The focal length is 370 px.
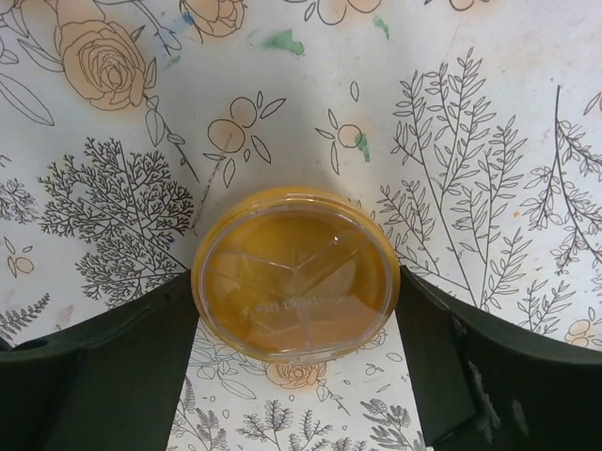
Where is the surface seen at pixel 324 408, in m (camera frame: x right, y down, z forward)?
(0.012, 0.093, 0.191)

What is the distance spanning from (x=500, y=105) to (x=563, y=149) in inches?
1.18

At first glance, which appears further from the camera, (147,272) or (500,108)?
(147,272)

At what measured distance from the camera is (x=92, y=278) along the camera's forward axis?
6.01 inches

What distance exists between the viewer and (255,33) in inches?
4.38

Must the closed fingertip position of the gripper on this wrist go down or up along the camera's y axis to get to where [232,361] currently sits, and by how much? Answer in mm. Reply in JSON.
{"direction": "down", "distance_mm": 43}

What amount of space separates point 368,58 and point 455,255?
0.272 ft

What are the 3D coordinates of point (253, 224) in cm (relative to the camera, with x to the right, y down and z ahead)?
(-1.6, -0.2, 12.2)

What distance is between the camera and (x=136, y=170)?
131 millimetres

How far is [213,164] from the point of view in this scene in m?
0.13

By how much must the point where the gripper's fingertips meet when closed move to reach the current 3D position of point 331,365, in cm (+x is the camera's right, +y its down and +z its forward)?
(1.6, 4.6, 2.7)

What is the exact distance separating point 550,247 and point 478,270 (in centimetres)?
2.9

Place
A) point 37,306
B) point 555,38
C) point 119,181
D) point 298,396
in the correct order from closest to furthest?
point 555,38 → point 119,181 → point 37,306 → point 298,396

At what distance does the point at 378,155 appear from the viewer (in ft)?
0.42

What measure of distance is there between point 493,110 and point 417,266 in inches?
2.52

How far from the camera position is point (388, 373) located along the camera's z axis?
0.589 feet

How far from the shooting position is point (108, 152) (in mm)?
128

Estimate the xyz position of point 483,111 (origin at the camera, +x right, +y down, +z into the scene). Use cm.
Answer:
(6.0, -3.9, 12.2)

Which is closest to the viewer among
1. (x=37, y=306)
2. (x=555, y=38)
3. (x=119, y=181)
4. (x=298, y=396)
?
(x=555, y=38)

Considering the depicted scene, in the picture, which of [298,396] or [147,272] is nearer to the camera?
[147,272]

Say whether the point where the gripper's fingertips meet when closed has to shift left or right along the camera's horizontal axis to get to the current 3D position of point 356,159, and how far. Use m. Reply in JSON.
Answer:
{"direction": "right", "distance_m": 0.021}

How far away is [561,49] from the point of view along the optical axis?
0.11 meters

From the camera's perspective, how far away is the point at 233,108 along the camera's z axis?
121mm

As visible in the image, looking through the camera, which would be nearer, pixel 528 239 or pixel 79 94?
pixel 79 94

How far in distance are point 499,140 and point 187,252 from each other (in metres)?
0.12

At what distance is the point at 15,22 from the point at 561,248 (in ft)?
0.67

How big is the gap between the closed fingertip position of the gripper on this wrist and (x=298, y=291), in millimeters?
17
